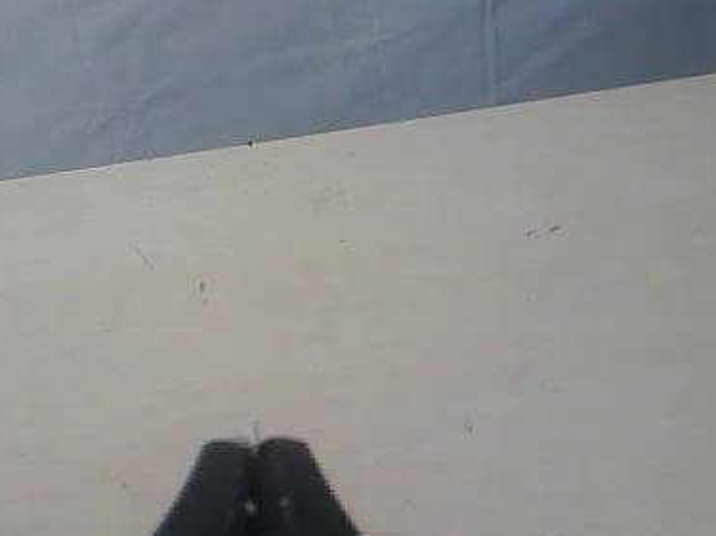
the spot at (243, 88) depth from viewpoint (cm): 85.5
the spot at (16, 98) distance from lens (cm): 84.3
dist the spot at (461, 432) to the spot at (260, 514) (cm): 32.4
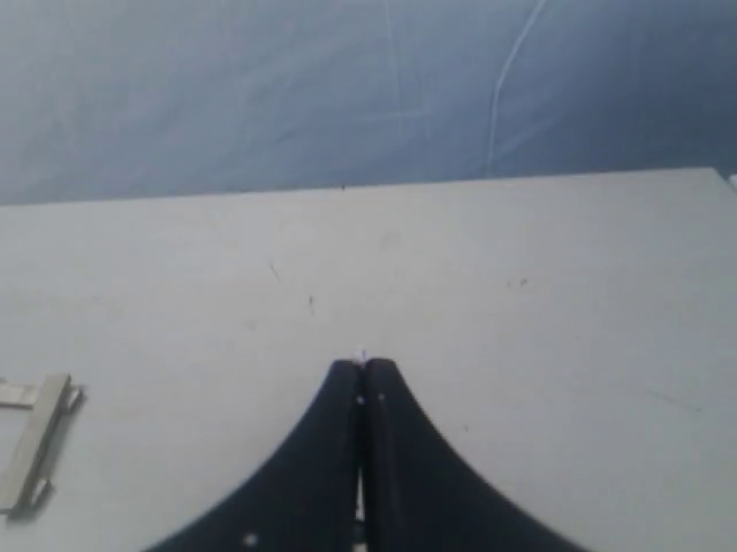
the spot at (40, 301) depth from viewpoint (cm): 56.3
the spot at (107, 427) distance from lens (cm): 44.3
dist the spot at (40, 301) to the spot at (107, 427) (cm): 19.1
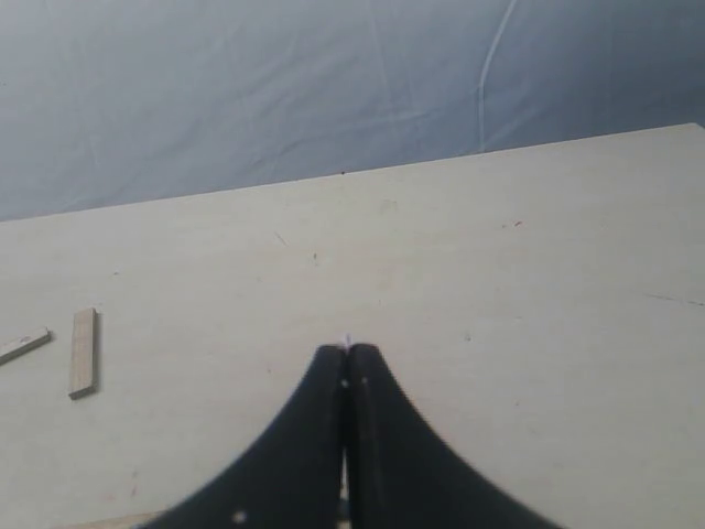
the spot at (228, 357) depth from viewpoint (cm): 43.0
the spot at (20, 388) distance from lens (cm): 43.9
dist the spot at (47, 84) to the spot at (228, 357) (cm): 62.1
